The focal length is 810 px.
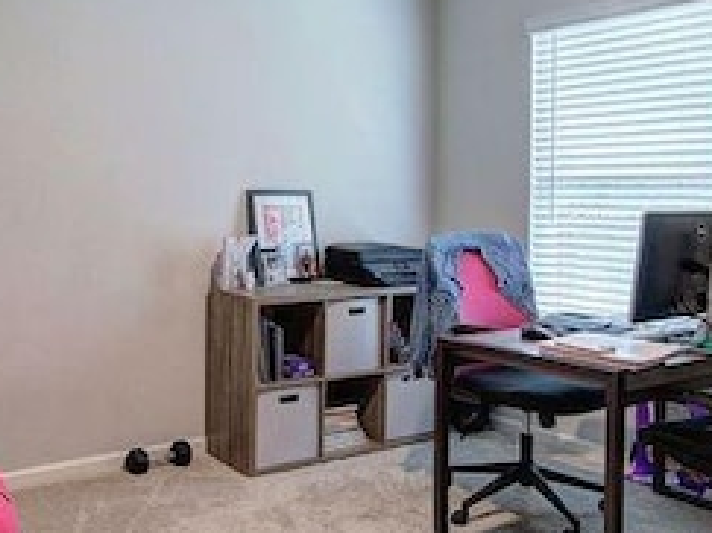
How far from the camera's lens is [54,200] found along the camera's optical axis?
3.29 metres

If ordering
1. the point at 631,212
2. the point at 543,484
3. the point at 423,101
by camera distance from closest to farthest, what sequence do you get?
the point at 543,484 → the point at 631,212 → the point at 423,101

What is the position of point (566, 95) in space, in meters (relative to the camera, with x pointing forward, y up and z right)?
(4.08, 0.85, 1.00)

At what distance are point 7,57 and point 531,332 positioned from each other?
89.8 inches

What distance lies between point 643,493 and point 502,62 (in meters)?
2.18

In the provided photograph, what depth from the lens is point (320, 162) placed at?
4.25 m

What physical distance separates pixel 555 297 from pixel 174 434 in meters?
2.00

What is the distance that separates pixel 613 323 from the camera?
316 centimetres

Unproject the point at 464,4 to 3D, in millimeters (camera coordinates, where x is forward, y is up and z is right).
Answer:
(4527, 1467, 575)

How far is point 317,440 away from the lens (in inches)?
149

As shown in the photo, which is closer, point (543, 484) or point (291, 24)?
point (543, 484)

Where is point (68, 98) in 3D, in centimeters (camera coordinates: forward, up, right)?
(329, 73, -124)

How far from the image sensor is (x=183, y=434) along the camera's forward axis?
12.4ft

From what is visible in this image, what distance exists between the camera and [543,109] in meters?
4.19

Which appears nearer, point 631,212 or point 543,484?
point 543,484

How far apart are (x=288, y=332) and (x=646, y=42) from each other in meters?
2.08

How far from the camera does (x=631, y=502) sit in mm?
3517

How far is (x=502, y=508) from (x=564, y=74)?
2073mm

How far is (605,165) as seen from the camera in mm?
3942

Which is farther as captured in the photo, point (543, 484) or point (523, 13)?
point (523, 13)

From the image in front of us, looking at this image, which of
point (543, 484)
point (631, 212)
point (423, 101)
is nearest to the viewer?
point (543, 484)

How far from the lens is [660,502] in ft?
11.5

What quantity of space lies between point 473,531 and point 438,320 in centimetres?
77
